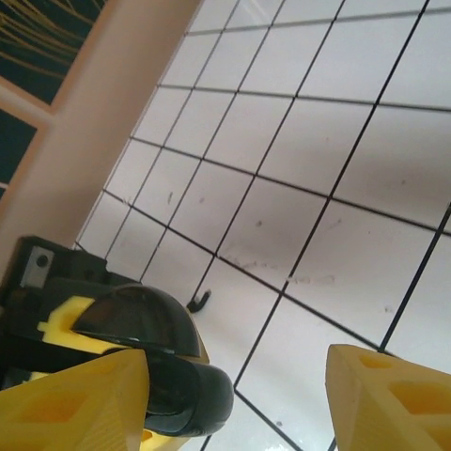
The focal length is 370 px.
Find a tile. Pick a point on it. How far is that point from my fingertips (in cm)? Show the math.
Where the fingertips would meet: at (235, 366), depth ≈ 9.3 cm
Tile: at (362, 258), depth ≈ 31.0 cm
Forward = object depth - fingertip depth = 31.0 - 9.3 = 21.7 cm
Right of the fingertips ≈ 11.1 cm
Down from the fingertips ≈ -1.0 cm
Distance = sqrt(forward^2 + right^2 + down^2) = sqrt(21.7^2 + 11.1^2 + (-1.0)^2) = 24.4 cm
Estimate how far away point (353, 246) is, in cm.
31.8
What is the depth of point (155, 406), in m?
0.101
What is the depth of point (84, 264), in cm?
18.7
